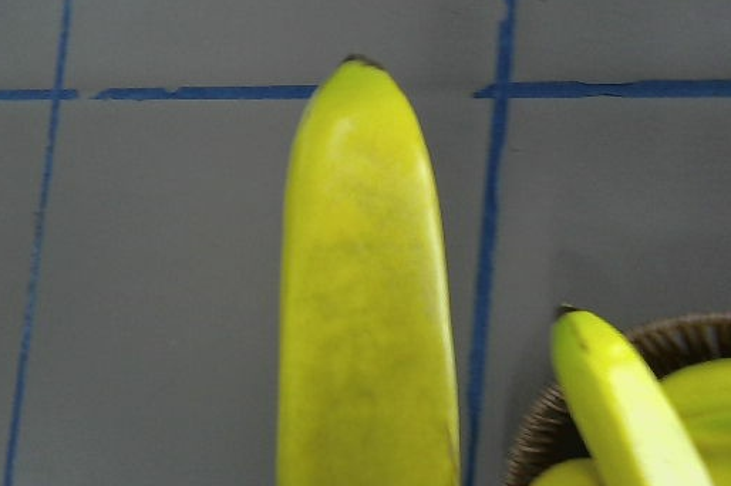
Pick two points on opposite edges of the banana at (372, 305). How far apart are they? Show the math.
True span ≈ 3.3 cm
Edge pixels: (280, 305), (448, 305)
Span in pixels = 448 - 280 = 168 px
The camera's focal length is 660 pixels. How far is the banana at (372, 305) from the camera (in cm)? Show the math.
Distance = focal length × true span / span in pixels = 660 × 3.3 / 168 = 13.0 cm
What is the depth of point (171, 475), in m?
0.505
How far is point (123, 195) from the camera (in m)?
0.554
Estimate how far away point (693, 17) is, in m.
0.373
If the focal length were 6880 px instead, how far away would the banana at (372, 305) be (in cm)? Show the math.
Distance = focal length × true span / span in pixels = 6880 × 3.3 / 168 = 135.1 cm
